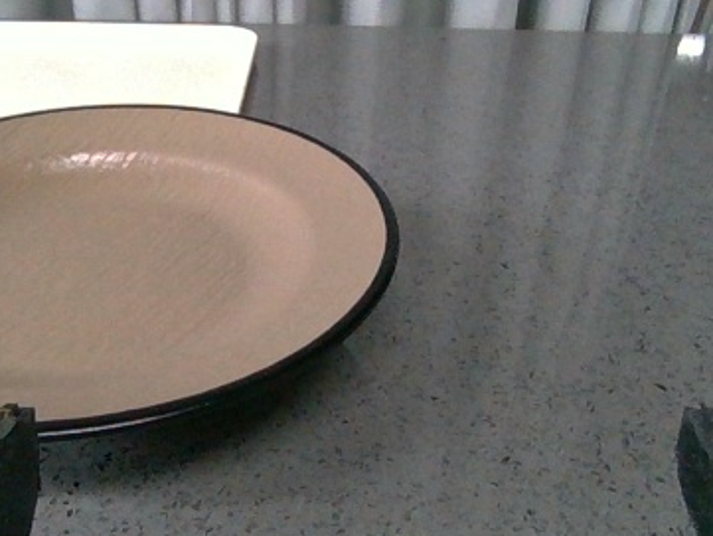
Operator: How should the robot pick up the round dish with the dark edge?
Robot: Gently, by its rim
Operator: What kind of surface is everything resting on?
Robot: A shiny, speckled grey countertop
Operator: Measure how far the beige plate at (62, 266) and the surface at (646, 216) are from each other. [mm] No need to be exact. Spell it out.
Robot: two hundred eighty-four millimetres
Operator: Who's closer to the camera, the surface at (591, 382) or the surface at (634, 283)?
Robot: the surface at (591, 382)
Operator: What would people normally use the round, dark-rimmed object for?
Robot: It is normally used for serving or eating food.
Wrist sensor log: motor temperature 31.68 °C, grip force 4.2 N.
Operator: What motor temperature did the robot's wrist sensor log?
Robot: The motor temperature was 31.68 °C.
